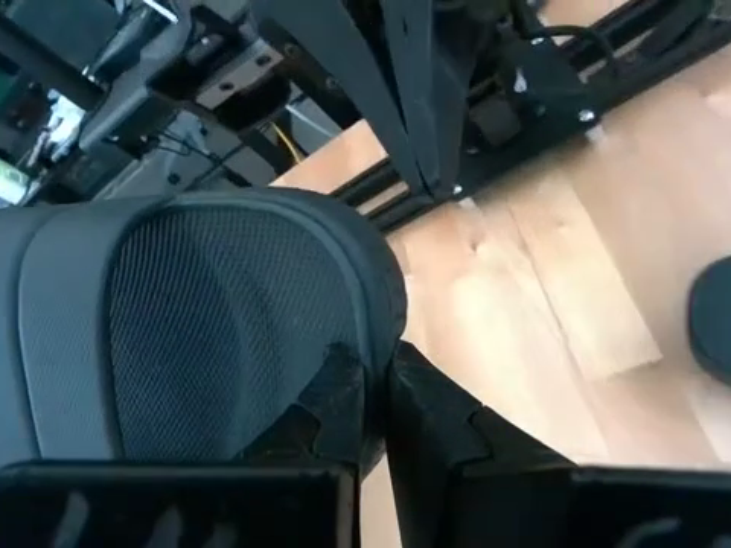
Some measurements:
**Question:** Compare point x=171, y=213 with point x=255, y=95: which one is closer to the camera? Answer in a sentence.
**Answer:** Of the two, point x=171, y=213 and point x=255, y=95, the one nearest the camera is point x=171, y=213.

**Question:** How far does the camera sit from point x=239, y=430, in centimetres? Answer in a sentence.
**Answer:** From the viewpoint of this photo, point x=239, y=430 is 12.0 centimetres away.

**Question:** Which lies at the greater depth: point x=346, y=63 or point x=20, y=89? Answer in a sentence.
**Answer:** Comparing point x=346, y=63 with point x=20, y=89, the object at greater depth is point x=20, y=89.

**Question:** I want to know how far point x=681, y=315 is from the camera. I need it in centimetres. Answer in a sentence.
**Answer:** The camera sees point x=681, y=315 at a depth of 29.5 centimetres.

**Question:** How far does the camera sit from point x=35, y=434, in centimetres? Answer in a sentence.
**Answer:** In this image, the depth of point x=35, y=434 is roughly 11.2 centimetres.

